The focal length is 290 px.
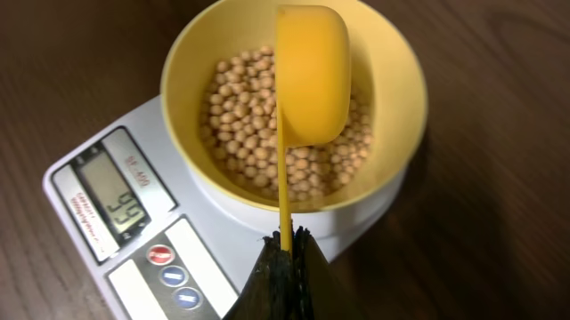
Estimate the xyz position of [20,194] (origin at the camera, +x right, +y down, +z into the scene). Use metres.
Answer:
(-0.172, 0.024, 0.188)

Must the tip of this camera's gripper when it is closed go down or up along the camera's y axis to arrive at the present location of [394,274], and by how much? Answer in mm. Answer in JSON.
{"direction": "down", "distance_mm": 40}

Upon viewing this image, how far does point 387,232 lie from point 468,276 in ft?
0.190

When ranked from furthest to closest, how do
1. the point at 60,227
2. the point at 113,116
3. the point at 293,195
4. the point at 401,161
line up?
1. the point at 113,116
2. the point at 60,227
3. the point at 293,195
4. the point at 401,161

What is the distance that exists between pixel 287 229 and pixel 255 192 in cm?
6.6

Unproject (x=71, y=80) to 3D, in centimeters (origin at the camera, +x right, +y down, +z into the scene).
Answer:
(-16.1, -6.0, 21.9)

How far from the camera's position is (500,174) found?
213mm

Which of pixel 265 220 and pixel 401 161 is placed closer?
pixel 401 161

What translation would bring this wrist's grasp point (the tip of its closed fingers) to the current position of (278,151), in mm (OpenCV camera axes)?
(-1, -37, 9)

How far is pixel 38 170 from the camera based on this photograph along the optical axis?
19.4cm

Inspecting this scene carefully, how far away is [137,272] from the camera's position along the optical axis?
161 mm

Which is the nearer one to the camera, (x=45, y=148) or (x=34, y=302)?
(x=34, y=302)

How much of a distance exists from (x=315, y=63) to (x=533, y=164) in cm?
21.3

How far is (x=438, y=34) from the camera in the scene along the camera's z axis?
0.834ft

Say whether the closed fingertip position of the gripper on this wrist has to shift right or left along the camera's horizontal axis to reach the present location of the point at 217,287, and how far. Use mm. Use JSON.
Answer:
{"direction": "left", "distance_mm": 35}

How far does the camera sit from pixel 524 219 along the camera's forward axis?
20.2 centimetres

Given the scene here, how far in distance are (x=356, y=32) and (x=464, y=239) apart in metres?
0.154

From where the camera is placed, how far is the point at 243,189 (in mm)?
145

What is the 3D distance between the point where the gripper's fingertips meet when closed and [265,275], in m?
0.022

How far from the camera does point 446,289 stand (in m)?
0.183

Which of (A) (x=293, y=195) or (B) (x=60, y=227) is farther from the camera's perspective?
(B) (x=60, y=227)

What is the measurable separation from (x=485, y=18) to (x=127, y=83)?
318 mm

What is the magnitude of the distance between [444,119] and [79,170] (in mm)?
260

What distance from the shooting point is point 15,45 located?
22.6 cm

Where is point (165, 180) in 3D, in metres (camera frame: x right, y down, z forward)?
(-0.071, 0.014, 0.174)

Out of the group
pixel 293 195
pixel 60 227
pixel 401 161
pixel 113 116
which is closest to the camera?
pixel 401 161

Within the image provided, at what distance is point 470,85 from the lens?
0.238 metres
